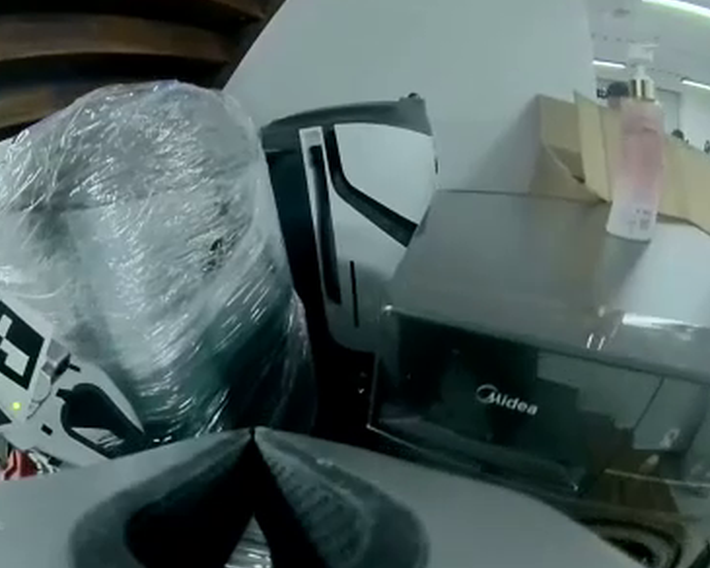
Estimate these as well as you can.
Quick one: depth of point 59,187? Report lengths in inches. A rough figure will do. Somewhere near 7 in.
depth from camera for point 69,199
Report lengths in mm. It's 182 mm away.
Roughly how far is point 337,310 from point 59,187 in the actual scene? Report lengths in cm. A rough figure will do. My estimate is 92 cm.
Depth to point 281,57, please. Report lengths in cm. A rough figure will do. Close to 117 cm.
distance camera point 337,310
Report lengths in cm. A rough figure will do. Close to 105 cm.
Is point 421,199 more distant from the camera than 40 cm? Yes.
